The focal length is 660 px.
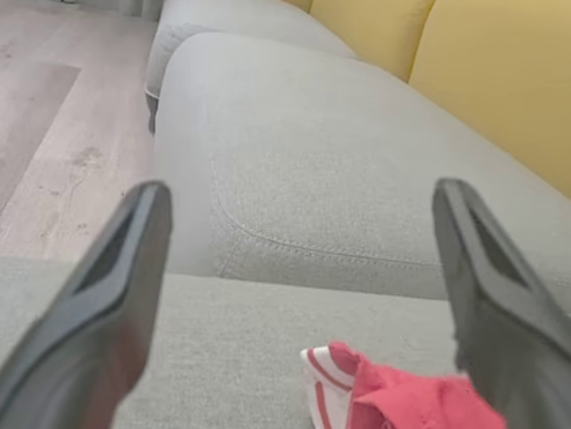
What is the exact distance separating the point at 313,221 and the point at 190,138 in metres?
0.310

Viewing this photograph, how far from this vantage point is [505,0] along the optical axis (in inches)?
51.55

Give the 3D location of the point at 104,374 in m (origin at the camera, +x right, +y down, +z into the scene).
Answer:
(-0.021, 0.018, 0.077)

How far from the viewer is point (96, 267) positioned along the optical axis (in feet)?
0.290

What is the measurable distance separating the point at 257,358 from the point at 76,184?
1.136 metres

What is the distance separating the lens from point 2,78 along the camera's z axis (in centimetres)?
193.2

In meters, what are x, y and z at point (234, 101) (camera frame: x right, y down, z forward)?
(-0.074, -0.165, 0.951)

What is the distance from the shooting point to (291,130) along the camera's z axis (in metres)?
0.841

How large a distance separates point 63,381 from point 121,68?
2462mm

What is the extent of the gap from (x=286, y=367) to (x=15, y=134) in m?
1.396

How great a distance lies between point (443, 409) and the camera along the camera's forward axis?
26.0cm

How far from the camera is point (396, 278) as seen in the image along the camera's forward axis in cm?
63.0

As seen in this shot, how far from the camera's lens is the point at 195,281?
449 millimetres

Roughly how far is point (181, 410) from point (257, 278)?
302 millimetres

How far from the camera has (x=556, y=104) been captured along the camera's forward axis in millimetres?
1077

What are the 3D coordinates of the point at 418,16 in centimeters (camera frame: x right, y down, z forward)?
(34.8, -52.1, 168.9)

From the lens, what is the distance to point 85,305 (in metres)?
0.081

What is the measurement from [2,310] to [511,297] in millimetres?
324
